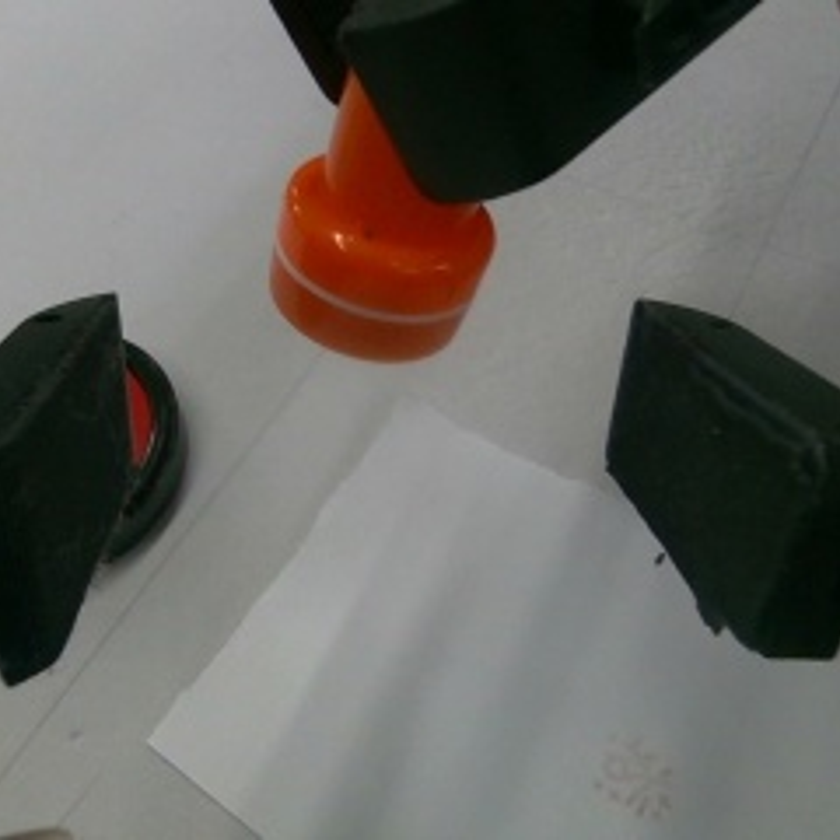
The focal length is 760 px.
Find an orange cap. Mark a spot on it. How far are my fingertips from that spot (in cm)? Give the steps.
Where the fingertips would meet: at (355, 387), depth ≈ 10.8 cm
Orange cap: at (379, 257), depth ≈ 8.6 cm
Ahead = object depth - fingertip depth = 8.6 - 10.8 = -2.2 cm
Right of the fingertips ≈ 0.2 cm
Down from the fingertips ≈ -1.4 cm
Distance = sqrt(ahead^2 + right^2 + down^2) = sqrt((-2.2)^2 + 0.2^2 + (-1.4)^2) = 2.6 cm
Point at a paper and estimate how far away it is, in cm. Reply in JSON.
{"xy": [474, 684], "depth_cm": 16.5}
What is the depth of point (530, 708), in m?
0.16
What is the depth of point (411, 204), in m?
0.08
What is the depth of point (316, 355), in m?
0.21
